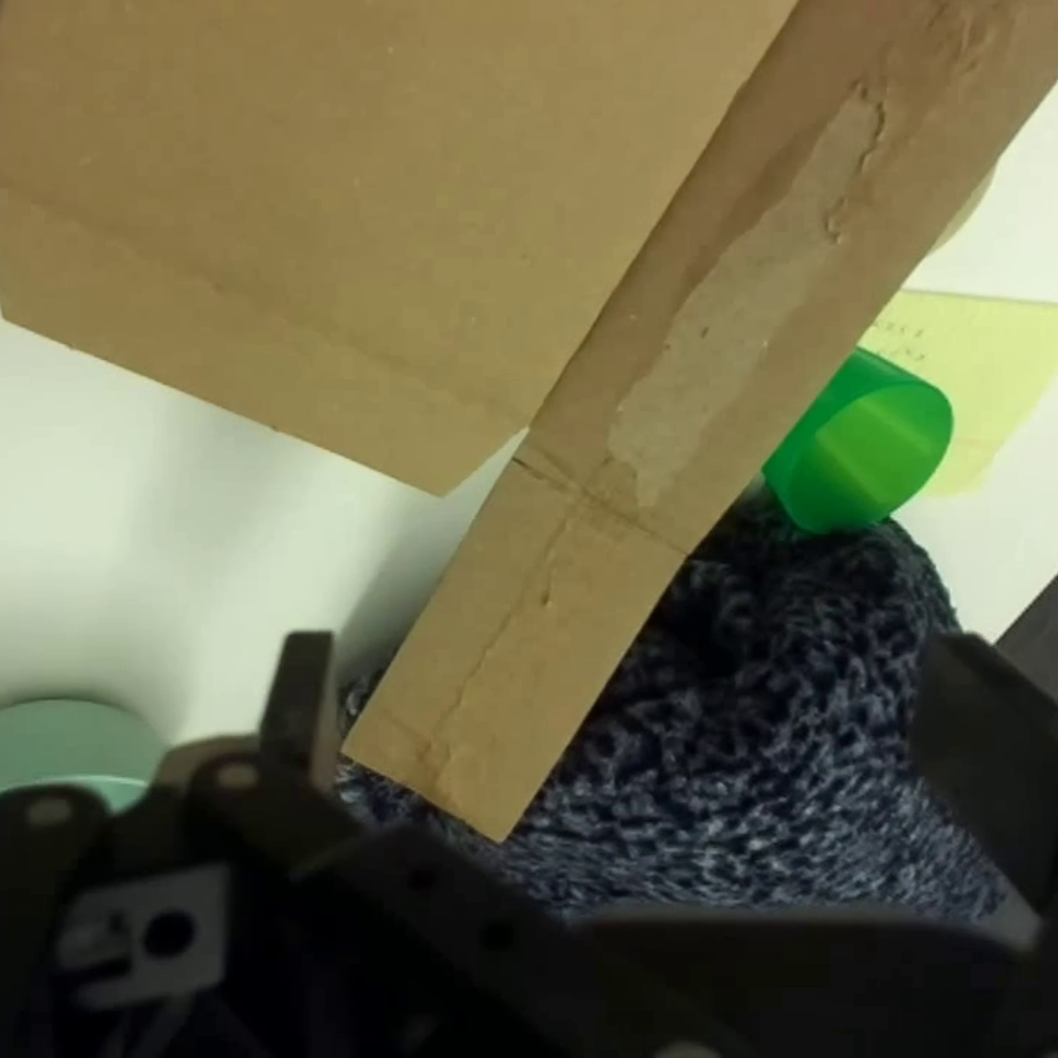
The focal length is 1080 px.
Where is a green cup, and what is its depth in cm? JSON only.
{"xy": [863, 441], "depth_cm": 47.0}
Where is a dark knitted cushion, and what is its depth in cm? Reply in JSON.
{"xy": [717, 735], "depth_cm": 43.4}
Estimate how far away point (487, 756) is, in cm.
32.3
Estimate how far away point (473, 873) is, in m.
0.093
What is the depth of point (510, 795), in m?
0.323
